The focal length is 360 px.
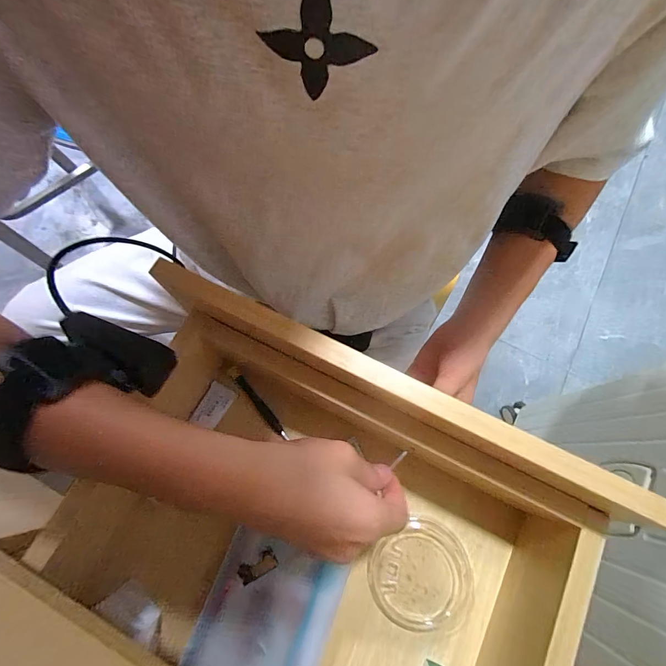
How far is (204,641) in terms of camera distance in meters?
0.28

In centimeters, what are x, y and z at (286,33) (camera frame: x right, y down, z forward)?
(-1.8, -11.5, 14.2)

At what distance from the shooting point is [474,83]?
0.532 ft

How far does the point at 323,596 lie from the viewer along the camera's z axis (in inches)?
11.60

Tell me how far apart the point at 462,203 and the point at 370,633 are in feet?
1.16

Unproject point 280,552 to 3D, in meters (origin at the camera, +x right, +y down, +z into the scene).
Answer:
(-0.046, 0.189, 0.299)

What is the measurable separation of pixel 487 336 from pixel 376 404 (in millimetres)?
140

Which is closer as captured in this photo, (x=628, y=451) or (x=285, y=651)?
(x=285, y=651)

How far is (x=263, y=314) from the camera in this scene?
0.27 meters

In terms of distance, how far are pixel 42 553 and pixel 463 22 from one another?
392 millimetres

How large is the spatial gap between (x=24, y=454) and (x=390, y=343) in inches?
14.29

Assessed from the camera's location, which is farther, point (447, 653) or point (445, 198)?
point (447, 653)

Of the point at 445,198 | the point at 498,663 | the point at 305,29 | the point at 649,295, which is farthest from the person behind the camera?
the point at 649,295

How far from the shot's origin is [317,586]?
29.6 centimetres

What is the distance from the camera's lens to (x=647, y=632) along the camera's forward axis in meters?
0.33

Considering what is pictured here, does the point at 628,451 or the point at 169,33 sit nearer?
the point at 169,33

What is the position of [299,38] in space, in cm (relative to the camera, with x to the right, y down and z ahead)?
(-1.3, -11.4, 14.3)

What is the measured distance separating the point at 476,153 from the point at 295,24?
0.379 ft

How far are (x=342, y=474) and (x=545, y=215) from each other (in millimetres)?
294

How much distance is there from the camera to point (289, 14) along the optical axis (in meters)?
0.14

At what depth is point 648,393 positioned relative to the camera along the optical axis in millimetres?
504

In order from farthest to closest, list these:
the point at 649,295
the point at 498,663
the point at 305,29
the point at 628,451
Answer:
the point at 649,295
the point at 628,451
the point at 498,663
the point at 305,29

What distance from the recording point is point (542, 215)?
33.2 centimetres
